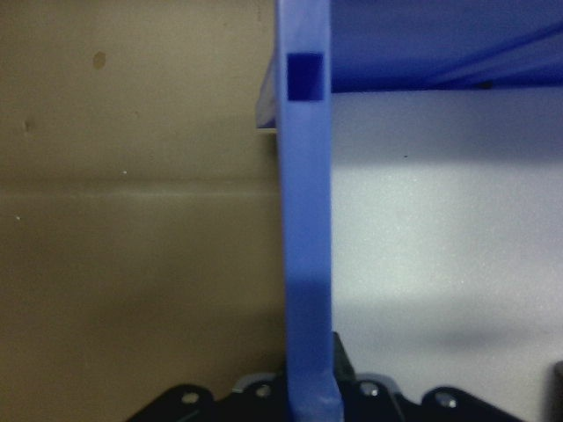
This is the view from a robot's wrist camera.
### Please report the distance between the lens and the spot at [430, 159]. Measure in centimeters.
24.3 centimeters

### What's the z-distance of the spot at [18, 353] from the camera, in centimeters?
26.7 centimeters

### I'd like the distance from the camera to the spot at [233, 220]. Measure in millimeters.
263 millimeters

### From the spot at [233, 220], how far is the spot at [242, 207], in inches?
0.4 inches

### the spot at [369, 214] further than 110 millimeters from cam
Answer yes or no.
Yes

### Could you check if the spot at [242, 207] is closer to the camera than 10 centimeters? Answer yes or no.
No

